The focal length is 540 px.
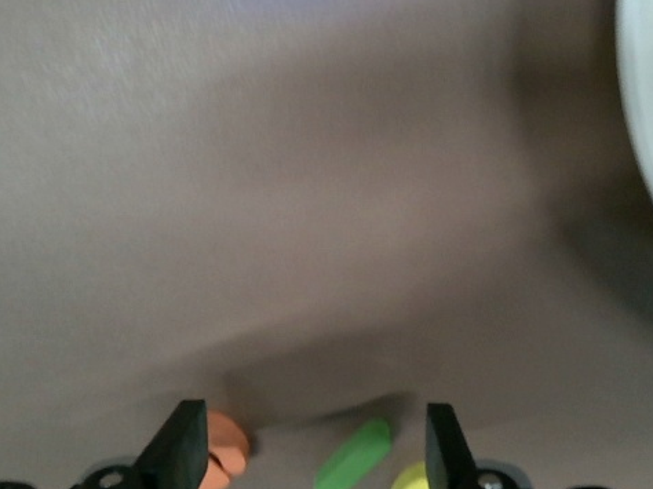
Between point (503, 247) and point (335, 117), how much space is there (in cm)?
5.9

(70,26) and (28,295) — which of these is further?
(28,295)

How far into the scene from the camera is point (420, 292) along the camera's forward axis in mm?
154

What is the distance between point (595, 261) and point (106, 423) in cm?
15.8

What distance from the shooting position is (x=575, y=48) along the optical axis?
131 millimetres

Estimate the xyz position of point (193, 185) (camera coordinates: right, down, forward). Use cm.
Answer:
(-3.6, -1.6, 14.8)

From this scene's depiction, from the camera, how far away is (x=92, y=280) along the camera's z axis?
15.8 centimetres

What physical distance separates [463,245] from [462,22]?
0.195 feet

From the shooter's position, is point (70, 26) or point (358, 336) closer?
point (70, 26)

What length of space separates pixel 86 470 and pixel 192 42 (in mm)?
140

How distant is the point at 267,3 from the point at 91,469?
0.150 m

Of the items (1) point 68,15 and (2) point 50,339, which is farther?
(2) point 50,339

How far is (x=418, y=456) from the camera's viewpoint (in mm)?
172

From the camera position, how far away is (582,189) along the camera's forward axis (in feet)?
0.467

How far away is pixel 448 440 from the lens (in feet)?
0.426

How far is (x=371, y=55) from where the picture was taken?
13.5cm

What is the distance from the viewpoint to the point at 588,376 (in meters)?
0.160

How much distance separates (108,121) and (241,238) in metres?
0.047

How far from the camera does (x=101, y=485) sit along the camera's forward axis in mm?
114

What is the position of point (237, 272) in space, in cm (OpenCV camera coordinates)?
(-2.5, 0.8, 15.5)

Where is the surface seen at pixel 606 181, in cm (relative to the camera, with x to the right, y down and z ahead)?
(7.7, -1.7, 14.1)
